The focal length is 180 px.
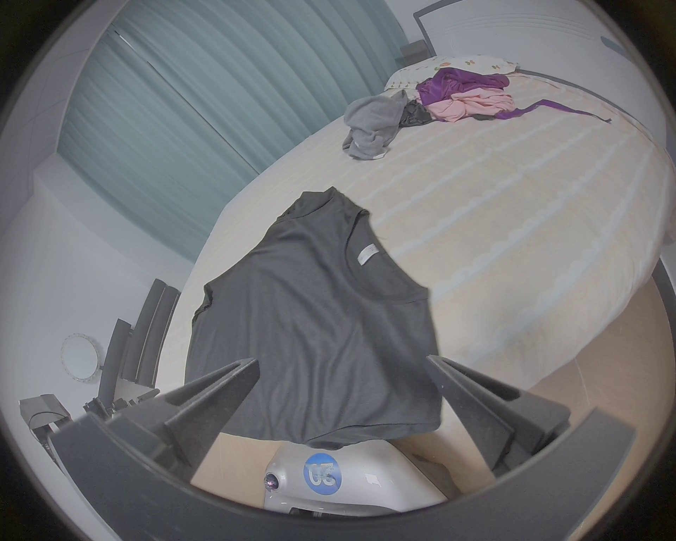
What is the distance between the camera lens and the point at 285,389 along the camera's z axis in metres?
0.215

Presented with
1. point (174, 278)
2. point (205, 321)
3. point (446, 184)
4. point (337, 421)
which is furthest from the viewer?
point (174, 278)

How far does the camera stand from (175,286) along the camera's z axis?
182.5 cm

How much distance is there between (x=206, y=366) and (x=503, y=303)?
0.540 metres

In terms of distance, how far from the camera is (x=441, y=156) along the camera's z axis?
0.289 metres

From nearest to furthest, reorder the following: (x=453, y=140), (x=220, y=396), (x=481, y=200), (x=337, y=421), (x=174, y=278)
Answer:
(x=220, y=396), (x=337, y=421), (x=481, y=200), (x=453, y=140), (x=174, y=278)

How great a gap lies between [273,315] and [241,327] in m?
0.096

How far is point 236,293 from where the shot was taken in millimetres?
409

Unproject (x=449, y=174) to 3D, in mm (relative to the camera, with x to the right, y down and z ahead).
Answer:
(190, -163, 256)

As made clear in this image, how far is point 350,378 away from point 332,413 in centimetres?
4.7

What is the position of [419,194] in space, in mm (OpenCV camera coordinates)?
(134, -124, 269)

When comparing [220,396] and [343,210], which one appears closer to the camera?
[220,396]

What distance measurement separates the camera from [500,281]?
150mm

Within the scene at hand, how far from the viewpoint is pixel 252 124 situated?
45.06 inches

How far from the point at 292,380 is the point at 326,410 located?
0.063m

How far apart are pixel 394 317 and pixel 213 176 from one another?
1.966 metres

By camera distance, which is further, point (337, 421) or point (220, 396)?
point (337, 421)

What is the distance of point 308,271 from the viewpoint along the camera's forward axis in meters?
0.307

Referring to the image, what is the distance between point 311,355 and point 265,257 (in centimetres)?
27.5

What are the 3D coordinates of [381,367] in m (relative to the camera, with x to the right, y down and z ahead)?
(0.046, 0.099, 0.171)

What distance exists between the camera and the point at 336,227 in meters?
0.332

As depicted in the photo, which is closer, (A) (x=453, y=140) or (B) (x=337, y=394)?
(B) (x=337, y=394)

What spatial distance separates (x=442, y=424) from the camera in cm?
12.5
